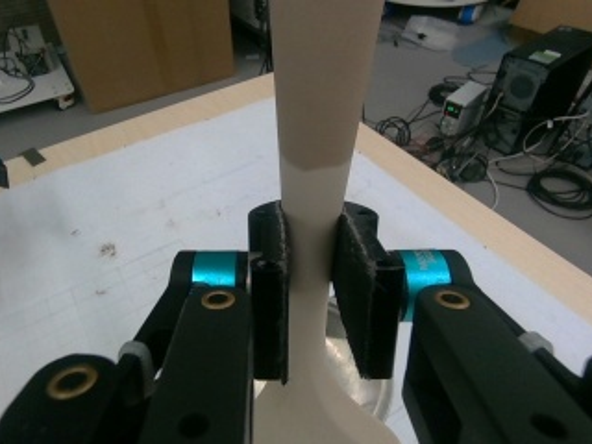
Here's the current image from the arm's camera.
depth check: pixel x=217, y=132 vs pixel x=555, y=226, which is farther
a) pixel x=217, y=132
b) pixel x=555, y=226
b
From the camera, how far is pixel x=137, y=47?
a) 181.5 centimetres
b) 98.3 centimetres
a
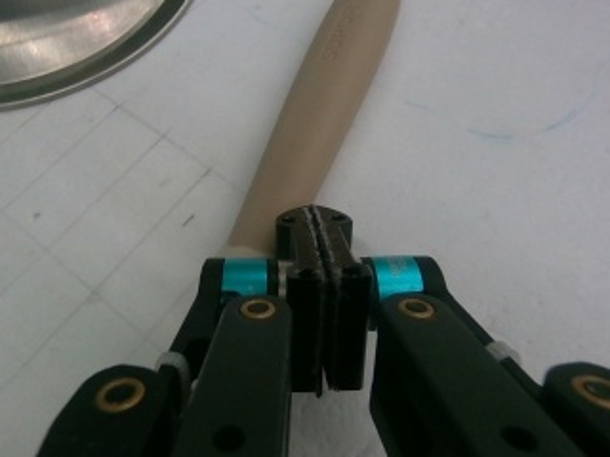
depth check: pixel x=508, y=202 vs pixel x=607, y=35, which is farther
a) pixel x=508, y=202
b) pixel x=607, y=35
b
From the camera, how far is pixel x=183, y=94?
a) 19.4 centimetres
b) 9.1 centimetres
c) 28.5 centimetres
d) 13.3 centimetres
d
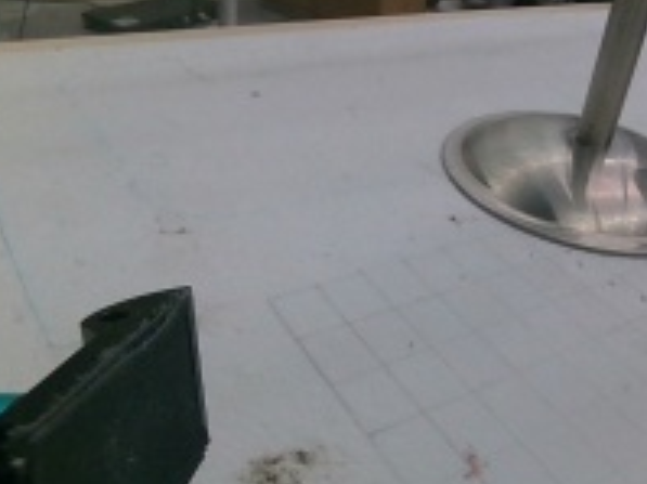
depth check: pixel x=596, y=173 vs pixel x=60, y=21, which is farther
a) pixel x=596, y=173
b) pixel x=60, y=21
b
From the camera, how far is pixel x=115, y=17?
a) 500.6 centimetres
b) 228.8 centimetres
b
